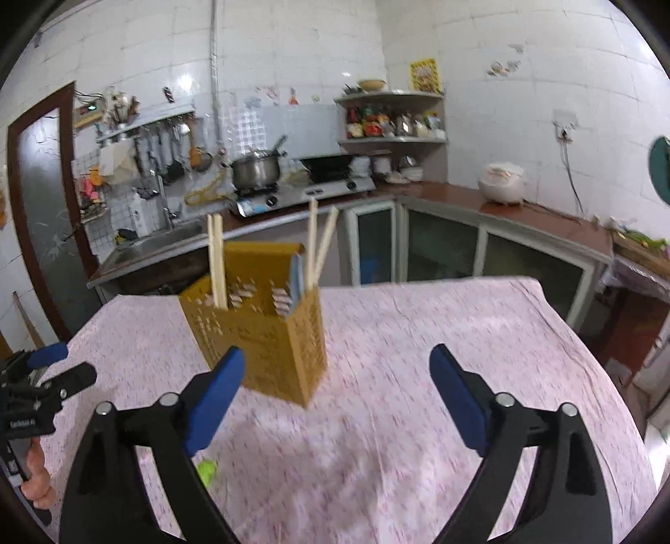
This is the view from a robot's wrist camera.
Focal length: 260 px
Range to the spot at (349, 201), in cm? 120.0
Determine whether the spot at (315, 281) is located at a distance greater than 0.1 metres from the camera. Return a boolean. true
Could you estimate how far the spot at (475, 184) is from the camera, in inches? 55.7
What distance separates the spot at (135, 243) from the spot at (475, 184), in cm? 200.6
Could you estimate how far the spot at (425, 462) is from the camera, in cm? 19.2
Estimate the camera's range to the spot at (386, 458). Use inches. 8.0
